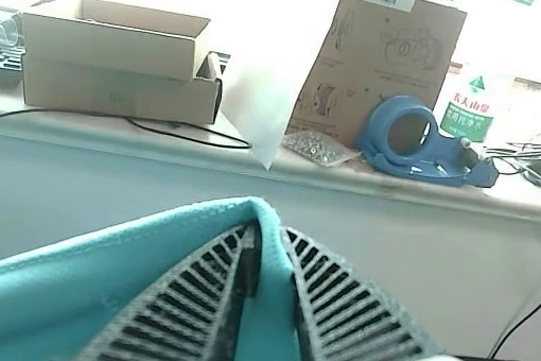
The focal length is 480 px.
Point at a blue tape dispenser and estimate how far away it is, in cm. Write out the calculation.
Pixel: (446, 159)
Edge pixels: (372, 113), (461, 185)
Size in the image = √((461 − 372)² + (185 − 113)²) = 114 px
Actual size ≈ 14.2 cm
Distance = focal length × actual size ÷ size in the image = 480 × 14.2 ÷ 114 = 59.8 cm
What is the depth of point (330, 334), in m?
0.09
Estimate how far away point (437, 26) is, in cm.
60.2
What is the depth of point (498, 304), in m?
0.66
